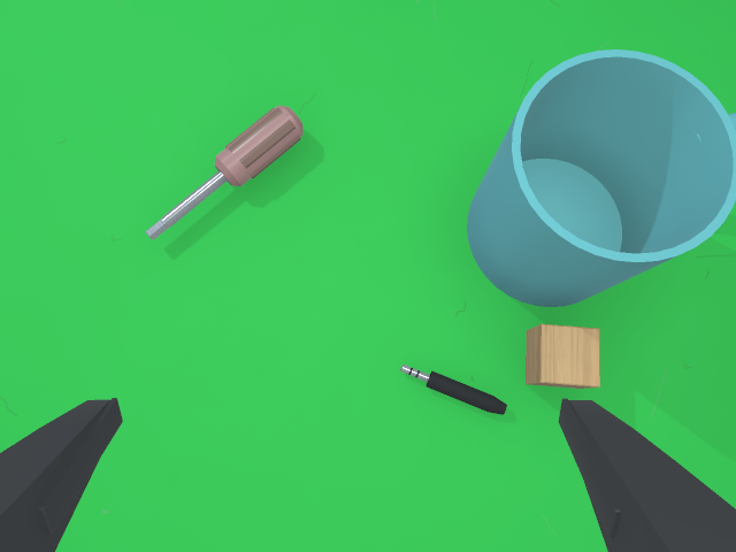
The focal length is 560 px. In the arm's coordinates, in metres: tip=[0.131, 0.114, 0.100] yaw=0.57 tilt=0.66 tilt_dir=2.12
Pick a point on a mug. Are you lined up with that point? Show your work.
Mug: pixel (603, 178)
Spot straight below the gripper: (353, 405)
Gap right in the picture ≈ 0.123 m
Gap up in the picture ≈ 0.110 m
Picture right, in the arm's axes = (cos(yaw), sin(yaw)) = (cos(0.57), sin(0.57)) = (0.842, 0.540)
Picture up, in the arm's axes = (-sin(yaw), cos(yaw)) = (-0.540, 0.842)
Move = gap right · picture right + gap up · picture up = 0.123 · (0.842, 0.540) + 0.110 · (-0.540, 0.842) = (0.044, 0.159) m
New position = tip + move = (0.131, 0.114) + (0.044, 0.159) = (0.175, 0.273) m
Length of the move = √(0.044² + 0.159²) = 0.165 m
Lined up (within 0.02 m)? 0.165 ≥ 0.02, so no
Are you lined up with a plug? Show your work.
Plug: pixel (459, 390)
Spot straight below the gripper: (353, 405)
Gap right in the picture ≈ 0.048 m
Gap up in the picture ≈ 0.007 m
Picture right, in the arm's axes = (cos(yaw), sin(yaw)) = (cos(0.57), sin(0.57)) = (0.842, 0.540)
Picture up, in the arm's axes = (-sin(yaw), cos(yaw)) = (-0.540, 0.842)
Move = gap right · picture right + gap up · picture up = 0.048 · (0.842, 0.540) + 0.007 · (-0.540, 0.842) = (0.037, 0.032) m
New position = tip + move = (0.131, 0.114) + (0.037, 0.032) = (0.168, 0.146) m
Length of the move = √(0.037² + 0.032²) = 0.049 m
Lined up (within 0.02 m)? 0.049 ≥ 0.02, so no
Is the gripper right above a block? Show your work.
Block: pixel (562, 357)
Spot straight below the gripper: (353, 405)
Gap right in the picture ≈ 0.090 m
Gap up in the picture ≈ 0.020 m
Picture right, in the arm's axes = (cos(yaw), sin(yaw)) = (cos(0.57), sin(0.57)) = (0.842, 0.540)
Picture up, in the arm's axes = (-sin(yaw), cos(yaw)) = (-0.540, 0.842)
Move = gap right · picture right + gap up · picture up = 0.090 · (0.842, 0.540) + 0.020 · (-0.540, 0.842) = (0.065, 0.065) m
New position = tip + move = (0.131, 0.114) + (0.065, 0.065) = (0.196, 0.179) m
Length of the move = √(0.065² + 0.065²) = 0.092 m
Lined up (within 0.02 m)? 0.092 ≥ 0.02, so no
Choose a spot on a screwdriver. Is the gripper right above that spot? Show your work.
Screwdriver: pixel (242, 160)
Spot straight below the gripper: (353, 405)
Gap right in the picture ≈ -0.055 m
Gap up in the picture ≈ 0.115 m
Picture right, in the arm's axes = (cos(yaw), sin(yaw)) = (cos(0.57), sin(0.57)) = (0.842, 0.540)
Picture up, in the arm's axes = (-sin(yaw), cos(yaw)) = (-0.540, 0.842)
Move = gap right · picture right + gap up · picture up = -0.055 · (0.842, 0.540) + 0.115 · (-0.540, 0.842) = (-0.108, 0.067) m
New position = tip + move = (0.131, 0.114) + (-0.108, 0.067) = (0.023, 0.181) m
Length of the move = √((-0.108)² + 0.067²) = 0.127 m
Lined up (within 0.02 m)? 0.127 ≥ 0.02, so no
